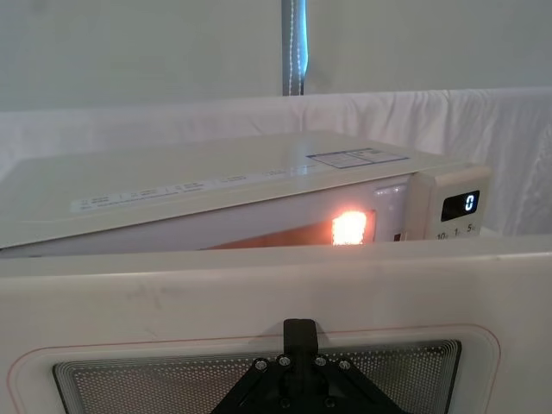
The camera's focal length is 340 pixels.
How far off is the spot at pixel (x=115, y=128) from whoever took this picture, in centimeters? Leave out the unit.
50.0

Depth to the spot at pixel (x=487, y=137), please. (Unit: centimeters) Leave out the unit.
82.4

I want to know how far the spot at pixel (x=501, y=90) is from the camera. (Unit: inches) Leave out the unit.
31.6

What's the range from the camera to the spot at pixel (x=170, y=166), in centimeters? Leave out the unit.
35.8

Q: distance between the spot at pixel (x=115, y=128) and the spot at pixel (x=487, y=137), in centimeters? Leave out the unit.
81.8

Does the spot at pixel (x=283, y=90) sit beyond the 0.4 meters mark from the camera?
yes

